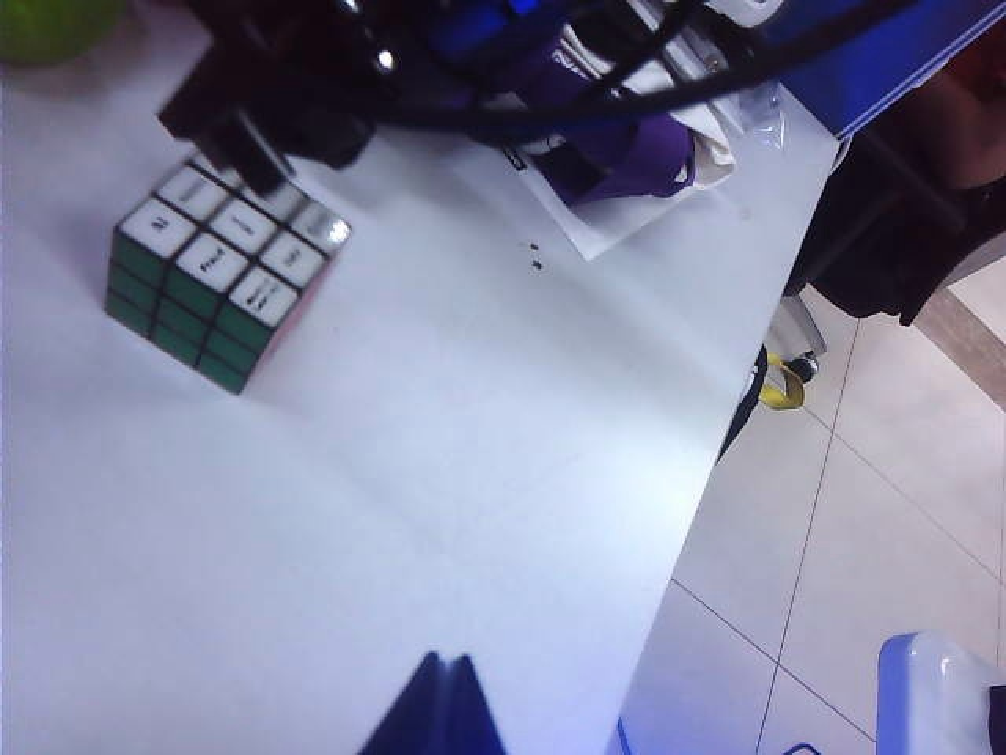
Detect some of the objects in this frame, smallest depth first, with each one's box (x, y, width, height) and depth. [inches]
- rubik's cube: [105, 156, 246, 237], 9.1 in
- purple cloth: [495, 47, 200, 159], 14.7 in
- clear plastic bag: [736, 82, 50, 69], 21.4 in

